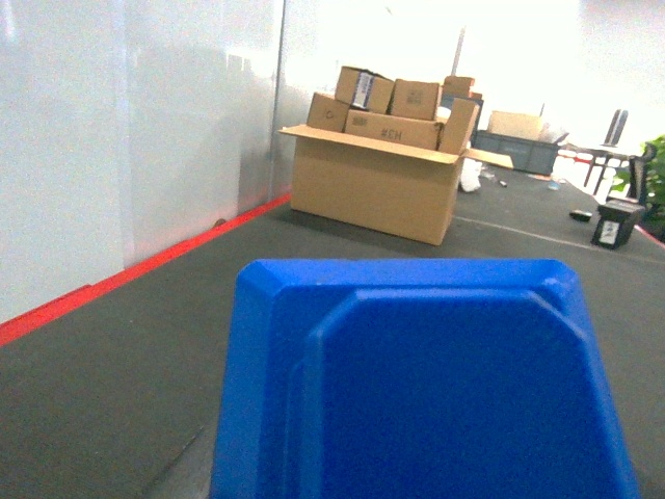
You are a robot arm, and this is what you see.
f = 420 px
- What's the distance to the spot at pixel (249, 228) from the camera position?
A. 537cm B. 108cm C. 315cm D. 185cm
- B.
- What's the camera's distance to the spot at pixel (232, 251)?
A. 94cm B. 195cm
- A.
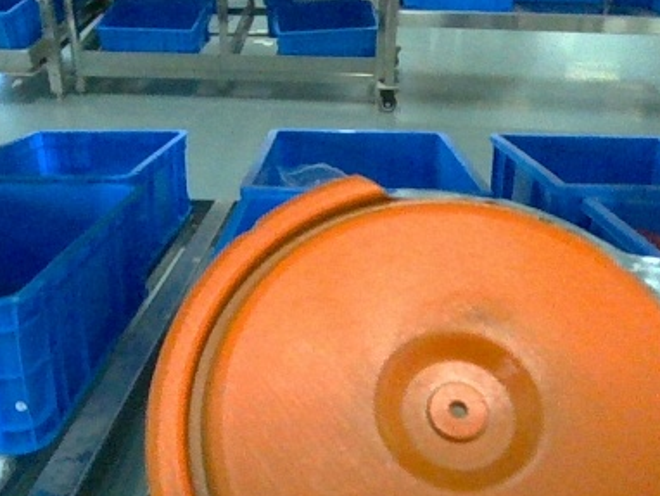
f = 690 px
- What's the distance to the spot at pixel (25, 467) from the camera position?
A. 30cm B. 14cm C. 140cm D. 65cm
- D.
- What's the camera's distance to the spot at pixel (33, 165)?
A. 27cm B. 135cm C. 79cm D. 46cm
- B.
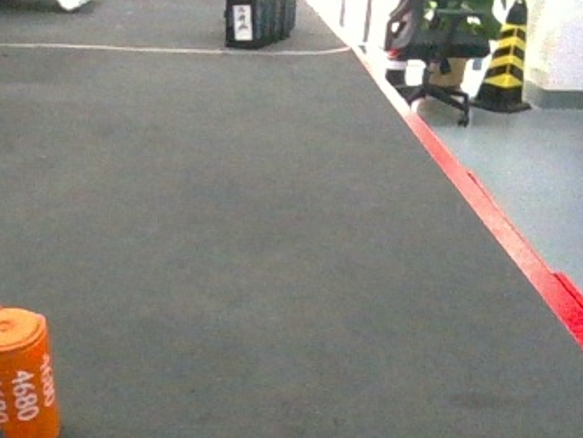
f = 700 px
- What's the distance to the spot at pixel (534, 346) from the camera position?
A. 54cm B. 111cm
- A.
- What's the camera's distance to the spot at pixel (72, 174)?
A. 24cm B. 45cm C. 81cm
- C.
